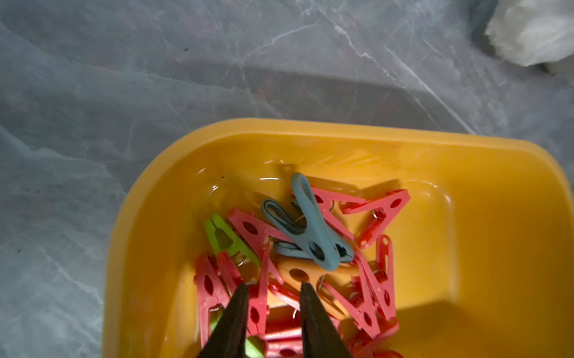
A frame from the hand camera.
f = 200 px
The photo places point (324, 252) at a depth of twelve centimetres.
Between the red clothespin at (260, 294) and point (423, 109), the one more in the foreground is the red clothespin at (260, 294).
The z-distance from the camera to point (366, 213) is sixteen centimetres.
